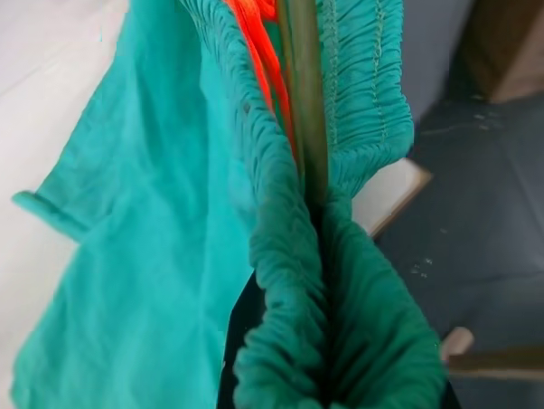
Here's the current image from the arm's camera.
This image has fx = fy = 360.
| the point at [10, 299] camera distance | 26.5 cm |
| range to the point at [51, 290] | 26.5 cm |
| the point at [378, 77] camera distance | 13.0 cm |
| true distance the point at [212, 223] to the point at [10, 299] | 16.9 cm |
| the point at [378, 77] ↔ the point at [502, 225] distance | 97.3 cm |
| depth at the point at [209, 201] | 24.6 cm |
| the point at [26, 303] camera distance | 26.2 cm |
